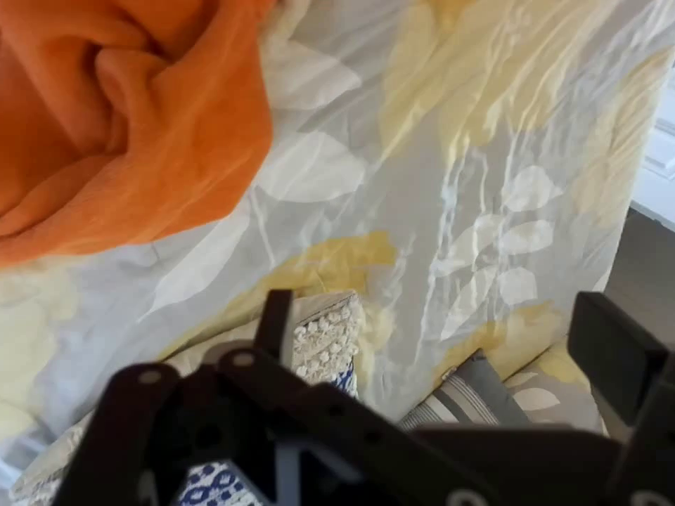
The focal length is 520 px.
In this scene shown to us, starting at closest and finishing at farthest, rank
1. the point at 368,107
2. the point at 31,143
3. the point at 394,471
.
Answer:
the point at 394,471
the point at 31,143
the point at 368,107

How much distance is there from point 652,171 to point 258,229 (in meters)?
1.470

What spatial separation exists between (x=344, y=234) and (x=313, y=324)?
0.152 metres

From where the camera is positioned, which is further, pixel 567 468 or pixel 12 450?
pixel 12 450

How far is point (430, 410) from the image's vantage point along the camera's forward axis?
124.9 cm

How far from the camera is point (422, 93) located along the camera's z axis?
2.255 feet

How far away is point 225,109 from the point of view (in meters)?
0.521

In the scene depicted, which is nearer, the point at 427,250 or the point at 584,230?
the point at 427,250

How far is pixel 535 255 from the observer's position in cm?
113.4

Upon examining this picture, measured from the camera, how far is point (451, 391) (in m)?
1.253

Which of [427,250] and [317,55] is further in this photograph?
[427,250]

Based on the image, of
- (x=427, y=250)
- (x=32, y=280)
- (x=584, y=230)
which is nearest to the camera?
(x=32, y=280)

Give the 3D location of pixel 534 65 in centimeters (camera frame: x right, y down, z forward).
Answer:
(29.2, -27.9, 77.2)

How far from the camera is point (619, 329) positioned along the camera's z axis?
5.33 inches

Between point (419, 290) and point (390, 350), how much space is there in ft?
0.503

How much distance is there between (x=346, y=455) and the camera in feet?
0.262

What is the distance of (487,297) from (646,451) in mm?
1088

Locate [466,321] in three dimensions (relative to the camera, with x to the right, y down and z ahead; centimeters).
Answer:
(28.4, 15.2, 114.2)

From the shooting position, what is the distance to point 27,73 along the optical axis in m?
0.429

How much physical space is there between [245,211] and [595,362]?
550 millimetres

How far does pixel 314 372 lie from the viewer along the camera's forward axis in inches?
34.18

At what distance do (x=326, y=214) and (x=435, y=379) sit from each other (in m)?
0.646

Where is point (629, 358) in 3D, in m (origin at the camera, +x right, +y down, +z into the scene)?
(0.073, 0.026, 0.130)
